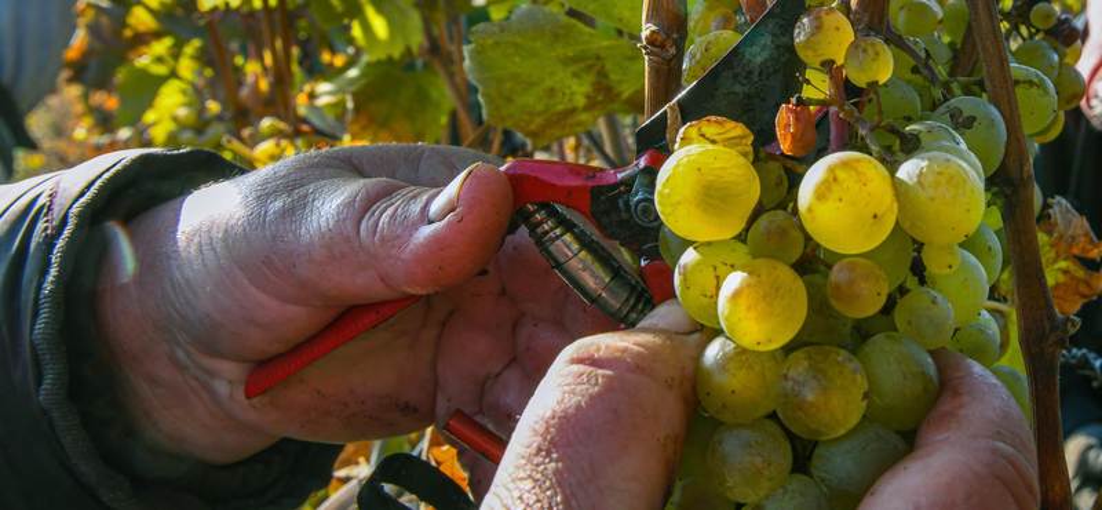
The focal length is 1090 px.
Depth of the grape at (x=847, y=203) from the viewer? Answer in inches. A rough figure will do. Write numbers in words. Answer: Six inches.
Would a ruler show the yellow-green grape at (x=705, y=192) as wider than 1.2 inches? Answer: No.
